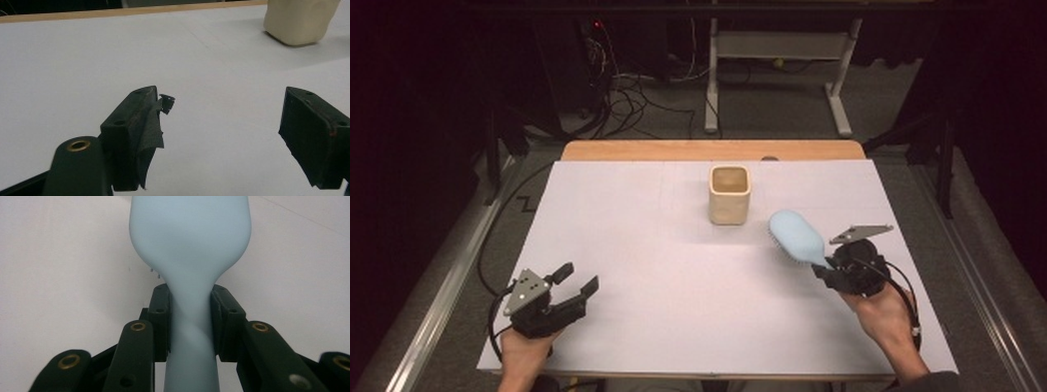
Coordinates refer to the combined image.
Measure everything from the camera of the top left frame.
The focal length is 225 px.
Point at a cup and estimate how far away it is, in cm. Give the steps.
Position in the image: (302, 17)
Endpoints: (264, 19), (330, 19)
Span in pixels = 330 - 264 = 66 px
True span ≈ 9.7 cm
Depth = focal length * true span / span in pixels = 225 * 9.7 / 66 = 33.1 cm
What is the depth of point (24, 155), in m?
0.162
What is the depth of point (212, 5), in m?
0.515
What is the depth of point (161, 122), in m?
0.202
